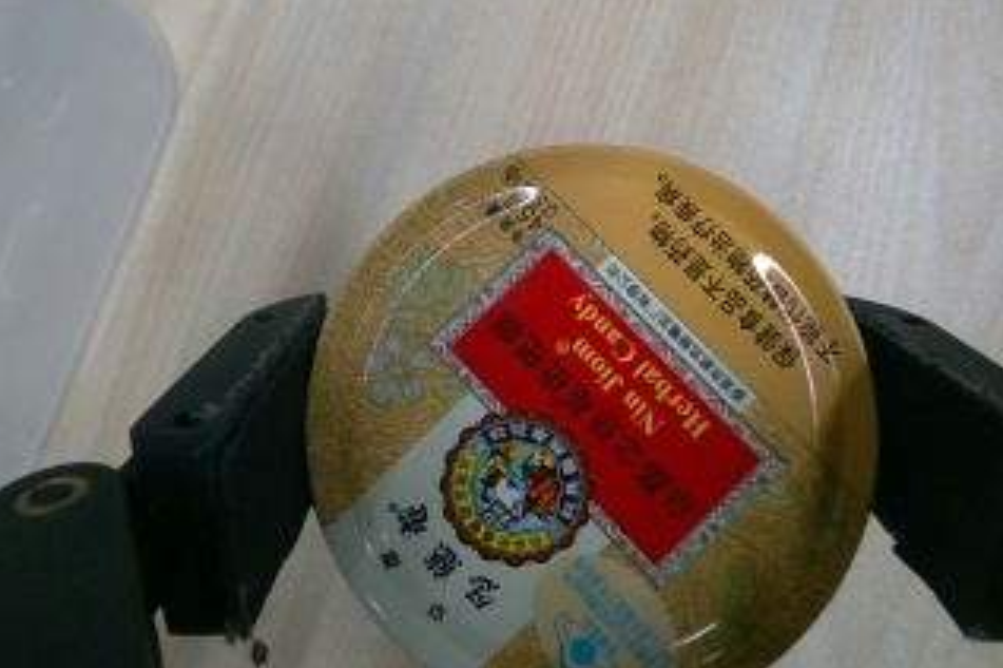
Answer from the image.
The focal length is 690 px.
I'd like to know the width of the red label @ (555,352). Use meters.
approximately 0.014 m

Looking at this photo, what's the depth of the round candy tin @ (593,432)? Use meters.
approximately 0.079 m

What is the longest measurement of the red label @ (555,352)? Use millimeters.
approximately 34 mm

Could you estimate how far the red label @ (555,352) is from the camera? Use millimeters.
approximately 79 mm

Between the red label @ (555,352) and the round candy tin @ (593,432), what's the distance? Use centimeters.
approximately 1.0 cm

